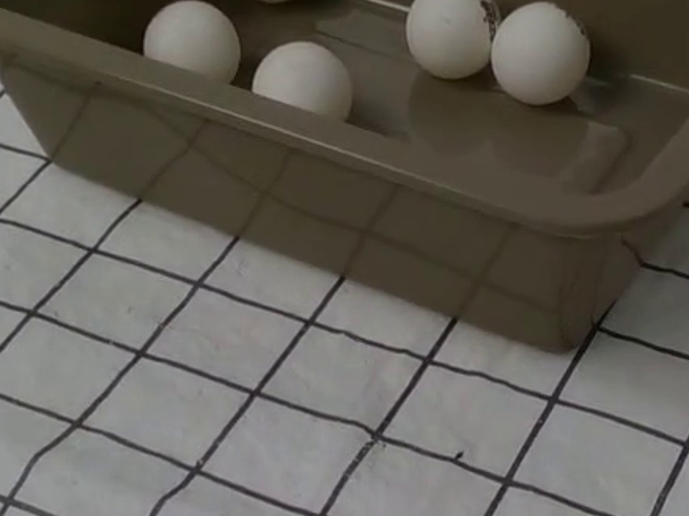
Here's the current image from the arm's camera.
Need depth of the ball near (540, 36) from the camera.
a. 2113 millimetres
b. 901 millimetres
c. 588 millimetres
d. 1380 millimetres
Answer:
c.
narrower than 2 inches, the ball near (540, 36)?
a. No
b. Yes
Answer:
b.
